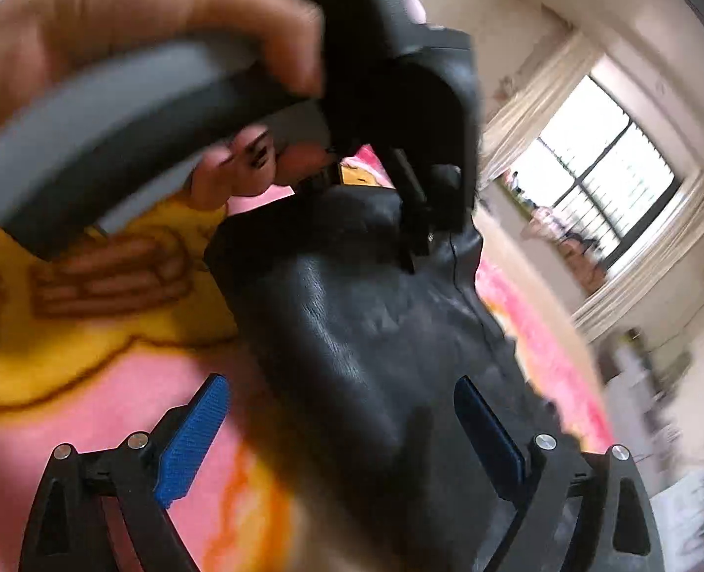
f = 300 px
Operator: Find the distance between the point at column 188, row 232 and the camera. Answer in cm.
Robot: 16.4 cm.
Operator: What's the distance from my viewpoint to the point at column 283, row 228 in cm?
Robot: 13.0 cm.
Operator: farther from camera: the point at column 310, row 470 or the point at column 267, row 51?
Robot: The point at column 310, row 470.
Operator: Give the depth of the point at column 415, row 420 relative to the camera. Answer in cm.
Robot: 12.9 cm.
